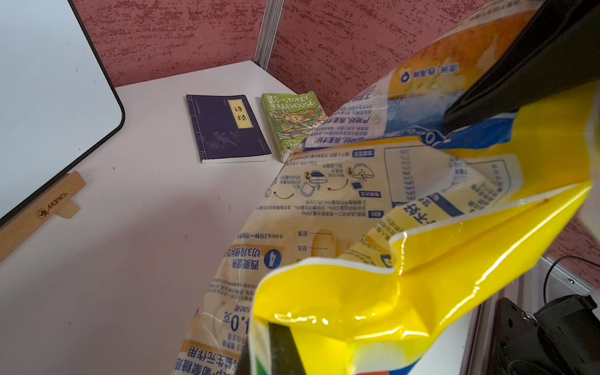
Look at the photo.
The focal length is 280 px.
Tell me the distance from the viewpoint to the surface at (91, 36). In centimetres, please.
Looking through the camera, the surface at (91, 36) is about 43.0 centimetres away.
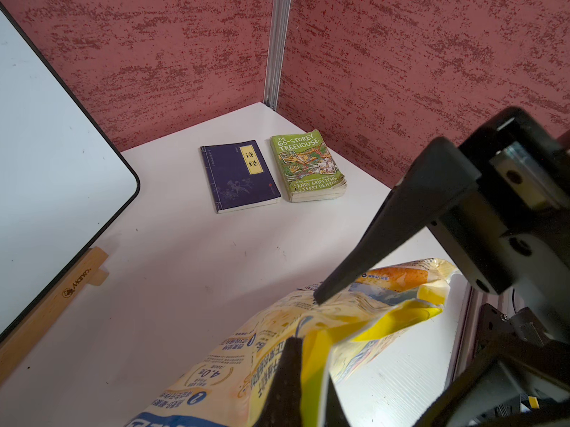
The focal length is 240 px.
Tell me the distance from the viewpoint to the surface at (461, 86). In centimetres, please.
Looking through the camera, the surface at (461, 86) is about 47.2 centimetres away.
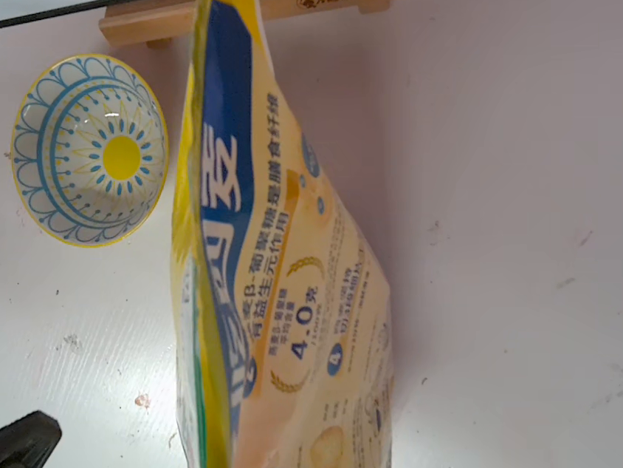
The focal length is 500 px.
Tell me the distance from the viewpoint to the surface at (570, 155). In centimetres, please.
Looking through the camera, the surface at (570, 155) is about 33.2 centimetres away.
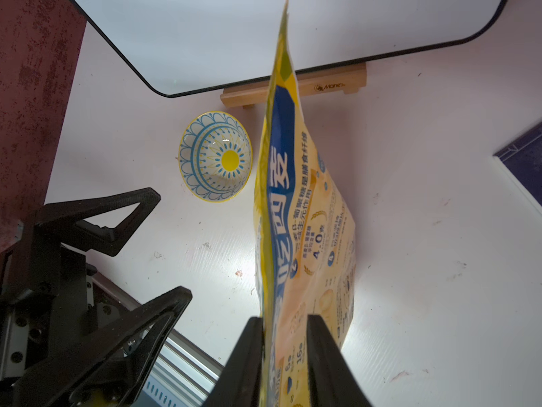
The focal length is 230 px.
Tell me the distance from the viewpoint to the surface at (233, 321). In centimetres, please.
Looking through the camera, the surface at (233, 321) is about 40.2 centimetres away.
